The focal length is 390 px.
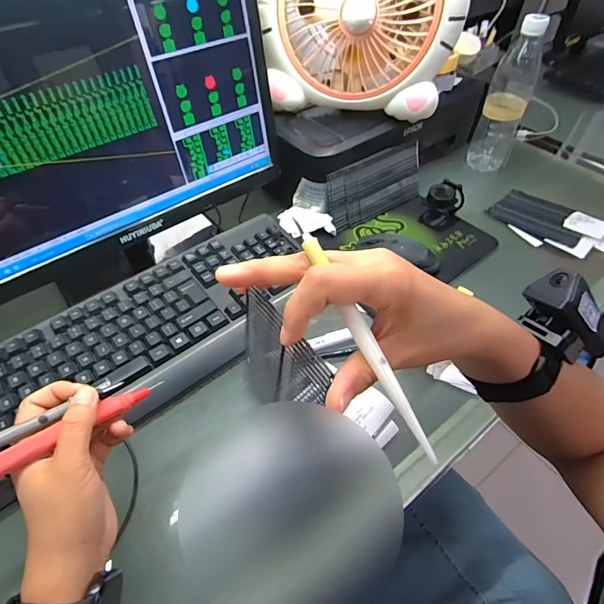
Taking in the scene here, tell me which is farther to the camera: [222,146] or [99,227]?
[222,146]

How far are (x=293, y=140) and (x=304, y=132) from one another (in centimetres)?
2.2

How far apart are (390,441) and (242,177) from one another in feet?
1.278

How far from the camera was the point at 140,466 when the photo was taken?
0.370 metres

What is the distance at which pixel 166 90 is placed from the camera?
0.428 meters

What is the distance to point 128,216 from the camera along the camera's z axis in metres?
0.475

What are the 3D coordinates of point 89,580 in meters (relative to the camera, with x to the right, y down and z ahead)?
(-0.140, 0.184, 0.259)

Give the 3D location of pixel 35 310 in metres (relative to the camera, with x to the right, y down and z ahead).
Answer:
(-0.364, 0.011, 0.531)

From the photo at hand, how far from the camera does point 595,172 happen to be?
0.755m

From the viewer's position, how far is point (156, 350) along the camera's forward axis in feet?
1.389

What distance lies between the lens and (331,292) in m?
0.202

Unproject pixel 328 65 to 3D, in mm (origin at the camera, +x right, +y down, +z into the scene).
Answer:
(41, -368, 609)

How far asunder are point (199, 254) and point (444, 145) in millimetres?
500

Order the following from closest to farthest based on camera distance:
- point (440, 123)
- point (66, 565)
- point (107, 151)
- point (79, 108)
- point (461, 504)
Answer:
point (66, 565)
point (79, 108)
point (107, 151)
point (461, 504)
point (440, 123)

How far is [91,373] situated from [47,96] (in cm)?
27.1

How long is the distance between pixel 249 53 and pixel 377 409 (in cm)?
43.4

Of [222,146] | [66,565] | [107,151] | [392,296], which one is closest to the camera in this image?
[392,296]

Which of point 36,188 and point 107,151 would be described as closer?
point 107,151

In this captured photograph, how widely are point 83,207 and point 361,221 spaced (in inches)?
19.42

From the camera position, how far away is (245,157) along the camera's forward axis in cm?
53.3

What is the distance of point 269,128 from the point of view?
532 mm

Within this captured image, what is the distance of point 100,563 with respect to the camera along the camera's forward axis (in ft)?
0.892

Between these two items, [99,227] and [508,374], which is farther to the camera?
[99,227]
